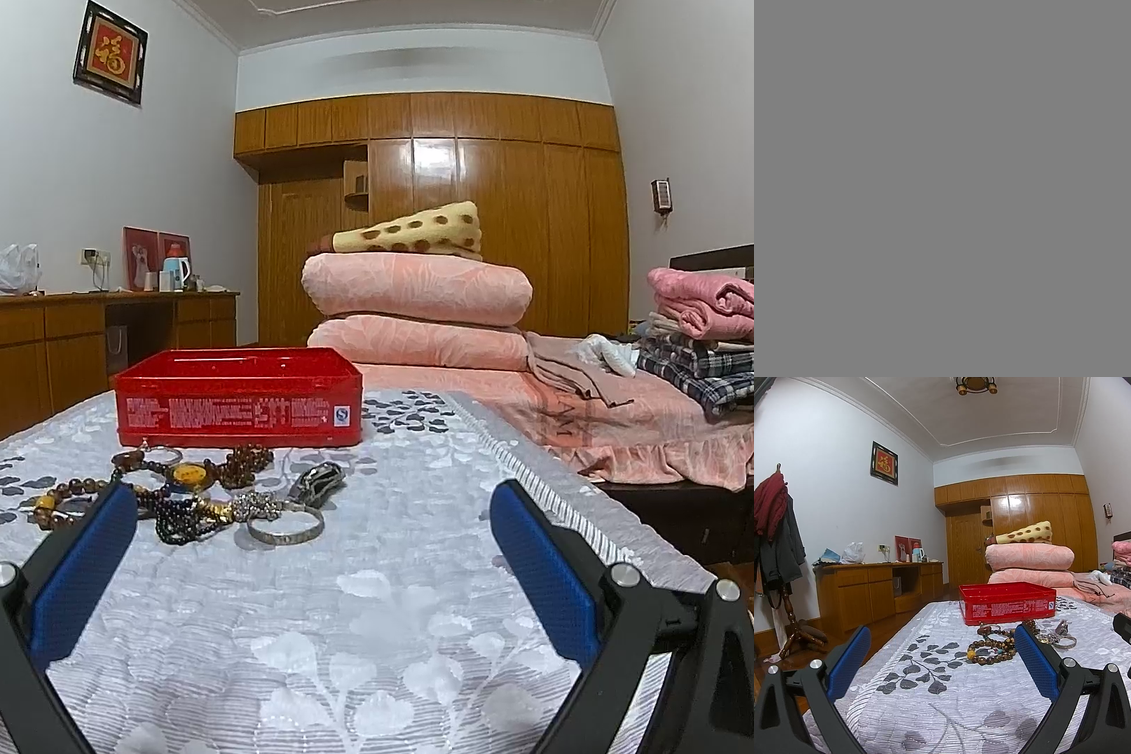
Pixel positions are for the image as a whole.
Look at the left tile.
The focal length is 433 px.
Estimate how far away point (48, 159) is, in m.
1.870
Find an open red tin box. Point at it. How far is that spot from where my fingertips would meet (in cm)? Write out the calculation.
Where the fingertips would meet: at (317, 483), depth: about 12.9 cm
Open red tin box: at (237, 406), depth: about 39.9 cm
Forward = object depth - fingertip depth = 39.9 - 12.9 = 27.0 cm
Right of the fingertips: about -7.2 cm
Down from the fingertips: about 0.3 cm
Distance = sqrt(forward^2 + right^2 + down^2) = sqrt(27.0^2 + (-7.2)^2 + 0.3^2) = 27.9 cm
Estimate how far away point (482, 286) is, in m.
1.070
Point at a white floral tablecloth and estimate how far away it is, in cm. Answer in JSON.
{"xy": [312, 660], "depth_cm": 14.4}
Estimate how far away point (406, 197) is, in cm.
334.4
